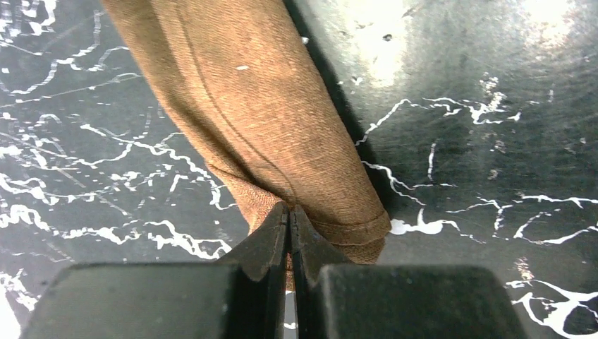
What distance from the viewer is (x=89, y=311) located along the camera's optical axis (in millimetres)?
30

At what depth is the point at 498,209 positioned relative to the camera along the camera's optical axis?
129mm

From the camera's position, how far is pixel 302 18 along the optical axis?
0.139 m

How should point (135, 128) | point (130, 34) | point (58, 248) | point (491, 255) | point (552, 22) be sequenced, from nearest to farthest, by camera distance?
point (552, 22) < point (491, 255) < point (130, 34) < point (135, 128) < point (58, 248)

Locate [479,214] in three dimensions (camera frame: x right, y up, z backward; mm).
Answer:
(81, -18, -132)

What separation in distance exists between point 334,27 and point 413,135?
0.194 feet

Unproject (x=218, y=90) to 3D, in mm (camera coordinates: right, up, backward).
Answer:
(-37, 41, -151)

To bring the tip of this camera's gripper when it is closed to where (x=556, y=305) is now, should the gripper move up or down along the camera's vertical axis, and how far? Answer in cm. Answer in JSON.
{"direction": "down", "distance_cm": 4.0}

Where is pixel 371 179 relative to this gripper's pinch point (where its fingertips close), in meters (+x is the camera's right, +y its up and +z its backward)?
(0.040, 0.014, 0.000)

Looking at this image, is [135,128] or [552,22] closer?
[552,22]

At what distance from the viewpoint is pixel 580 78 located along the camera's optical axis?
10.4 centimetres

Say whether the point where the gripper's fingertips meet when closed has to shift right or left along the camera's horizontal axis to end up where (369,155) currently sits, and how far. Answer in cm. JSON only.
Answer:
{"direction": "right", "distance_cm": 3.9}

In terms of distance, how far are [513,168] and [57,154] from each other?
1.110 ft

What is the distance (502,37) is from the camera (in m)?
0.110

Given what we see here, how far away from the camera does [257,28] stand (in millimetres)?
133

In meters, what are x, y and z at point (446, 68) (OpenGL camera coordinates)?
(0.061, 0.041, -0.120)

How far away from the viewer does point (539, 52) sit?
0.106 meters

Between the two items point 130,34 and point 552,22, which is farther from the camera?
point 130,34

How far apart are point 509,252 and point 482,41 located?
0.089 m

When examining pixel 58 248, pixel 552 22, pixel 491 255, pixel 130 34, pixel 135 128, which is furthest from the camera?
pixel 58 248

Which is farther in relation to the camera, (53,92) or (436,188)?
(53,92)

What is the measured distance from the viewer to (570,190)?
0.115 metres

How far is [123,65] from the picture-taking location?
0.199 meters

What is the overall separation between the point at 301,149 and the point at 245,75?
0.143 feet

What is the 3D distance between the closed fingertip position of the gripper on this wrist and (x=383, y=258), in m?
0.058

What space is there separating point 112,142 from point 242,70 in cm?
14.6

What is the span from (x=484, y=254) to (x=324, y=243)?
9.0cm
